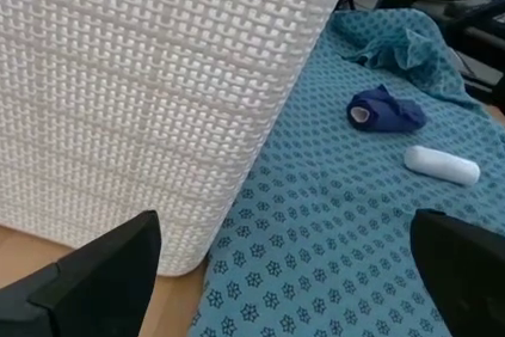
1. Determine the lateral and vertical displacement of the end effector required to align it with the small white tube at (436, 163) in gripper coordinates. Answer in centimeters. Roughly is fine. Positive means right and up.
18, -9
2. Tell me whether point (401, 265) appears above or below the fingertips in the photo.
Below.
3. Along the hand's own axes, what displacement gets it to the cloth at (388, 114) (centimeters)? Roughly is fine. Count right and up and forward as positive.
15, -5, 33
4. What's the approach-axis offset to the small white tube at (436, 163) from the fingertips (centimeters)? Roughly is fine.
28
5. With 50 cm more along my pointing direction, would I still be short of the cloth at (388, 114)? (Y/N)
N.
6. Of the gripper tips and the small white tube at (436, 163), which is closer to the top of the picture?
The small white tube at (436, 163).
